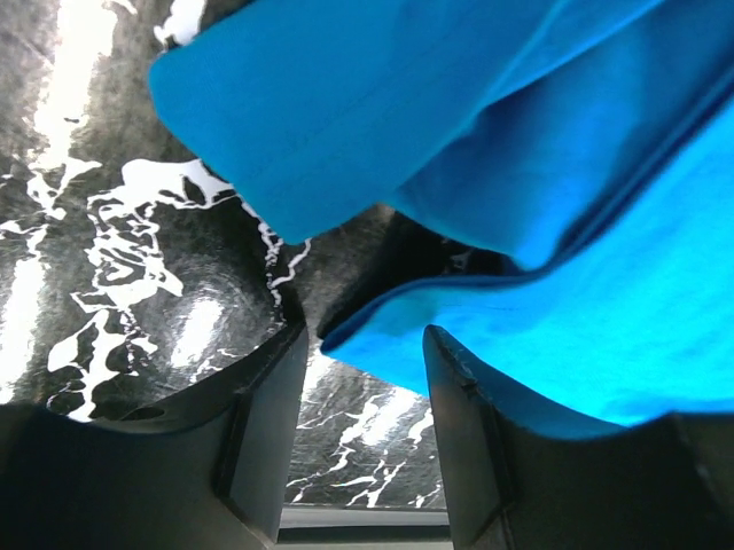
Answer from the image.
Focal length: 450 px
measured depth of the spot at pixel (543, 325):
16.2 cm
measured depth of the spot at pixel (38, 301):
12.1 cm
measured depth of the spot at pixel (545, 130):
10.9 cm
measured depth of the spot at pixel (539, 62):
9.9 cm
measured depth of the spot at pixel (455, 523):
9.7 cm
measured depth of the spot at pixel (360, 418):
19.2 cm
